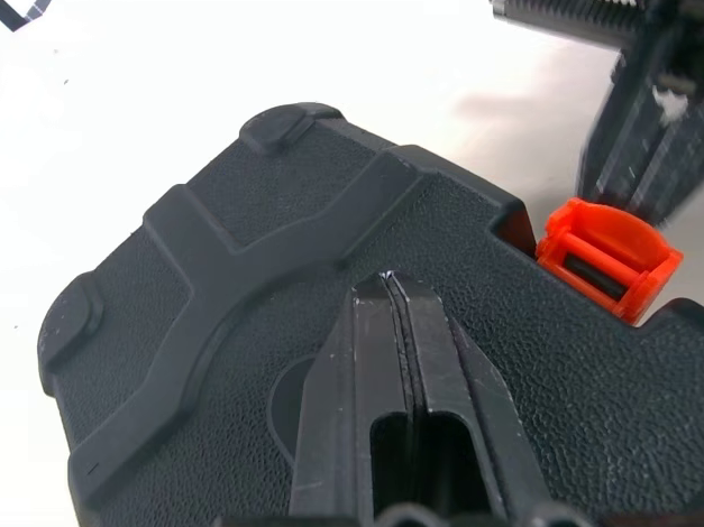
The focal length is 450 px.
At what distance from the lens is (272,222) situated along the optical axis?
13.1 centimetres

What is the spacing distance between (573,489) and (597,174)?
0.08 m

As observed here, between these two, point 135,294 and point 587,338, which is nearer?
point 587,338

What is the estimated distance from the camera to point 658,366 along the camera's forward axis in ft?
0.27

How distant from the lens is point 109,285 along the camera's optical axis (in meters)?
0.15

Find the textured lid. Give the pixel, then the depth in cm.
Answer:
(217, 275), 12.6 cm

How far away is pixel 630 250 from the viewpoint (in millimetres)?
104

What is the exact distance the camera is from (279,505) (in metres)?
0.09

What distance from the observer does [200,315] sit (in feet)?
0.40

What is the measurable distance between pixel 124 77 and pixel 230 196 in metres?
0.27

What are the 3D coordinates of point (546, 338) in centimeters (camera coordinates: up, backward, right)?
(-1.5, -9.1, 4.0)

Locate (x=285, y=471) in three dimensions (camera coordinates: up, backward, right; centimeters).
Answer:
(-4.4, -9.2, -1.4)

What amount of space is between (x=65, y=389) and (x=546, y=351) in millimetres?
135

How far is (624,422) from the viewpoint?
0.08 metres

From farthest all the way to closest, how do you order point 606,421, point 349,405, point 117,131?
point 117,131 > point 606,421 > point 349,405

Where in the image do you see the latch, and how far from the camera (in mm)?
[611,258], 104 mm

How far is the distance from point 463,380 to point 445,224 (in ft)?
0.17

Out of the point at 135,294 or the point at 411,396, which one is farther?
the point at 135,294

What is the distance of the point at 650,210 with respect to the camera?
0.371 ft
